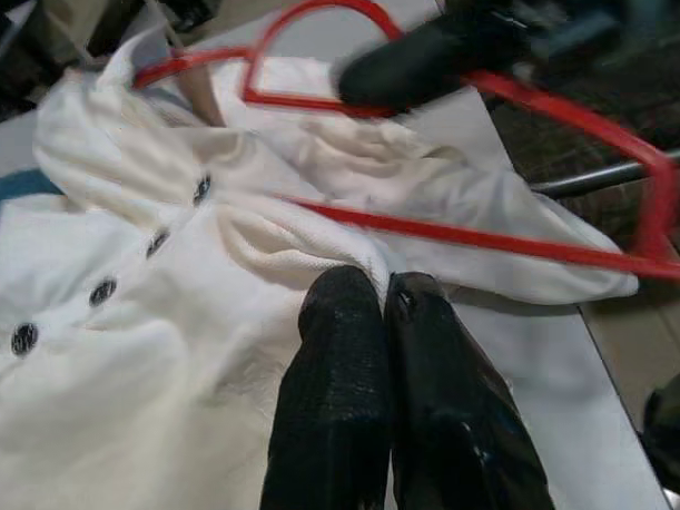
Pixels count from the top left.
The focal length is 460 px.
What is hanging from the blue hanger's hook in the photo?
The hanger is red, not blue.
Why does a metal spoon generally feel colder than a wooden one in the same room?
Metal conducts heat away from the skin more quickly than wood does.
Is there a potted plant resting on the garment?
No, there is not.
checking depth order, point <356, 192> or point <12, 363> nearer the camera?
Point <12, 363>.
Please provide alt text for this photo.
A robotic gripper with dark fingers reaches toward a pale garment spread on a light tabletop.
